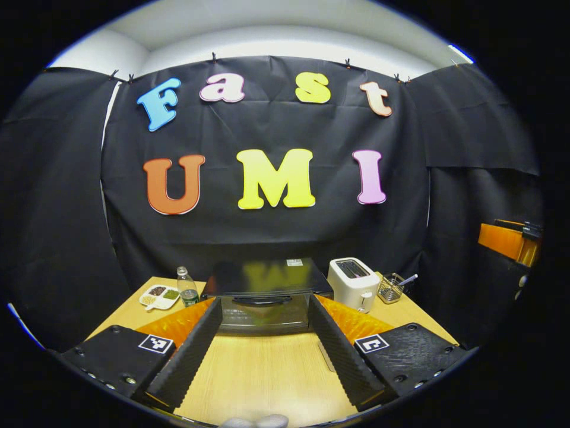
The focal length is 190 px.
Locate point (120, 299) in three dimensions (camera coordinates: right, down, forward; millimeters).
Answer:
(-895, 541, 639)

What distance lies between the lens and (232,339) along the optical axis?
415 mm

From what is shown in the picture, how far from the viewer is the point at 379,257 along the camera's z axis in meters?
0.902

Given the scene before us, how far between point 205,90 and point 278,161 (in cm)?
58.0

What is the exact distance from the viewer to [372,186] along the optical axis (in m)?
0.842

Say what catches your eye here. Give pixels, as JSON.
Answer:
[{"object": "counter", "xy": [258, 374]}]

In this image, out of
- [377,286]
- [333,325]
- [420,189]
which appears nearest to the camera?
[333,325]

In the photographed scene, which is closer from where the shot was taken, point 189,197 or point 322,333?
point 322,333

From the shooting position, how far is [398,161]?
83.9cm

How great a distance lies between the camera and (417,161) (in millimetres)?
832

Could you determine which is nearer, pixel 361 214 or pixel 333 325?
pixel 333 325

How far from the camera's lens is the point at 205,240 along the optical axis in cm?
78.1

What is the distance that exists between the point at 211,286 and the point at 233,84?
3.299ft

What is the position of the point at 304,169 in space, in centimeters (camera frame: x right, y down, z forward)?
(8.9, -22.9, 83.0)

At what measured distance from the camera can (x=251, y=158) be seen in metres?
0.790

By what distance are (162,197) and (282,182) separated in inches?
21.99

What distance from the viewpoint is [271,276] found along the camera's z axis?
19.29 inches

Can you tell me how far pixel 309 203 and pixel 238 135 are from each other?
0.473 metres
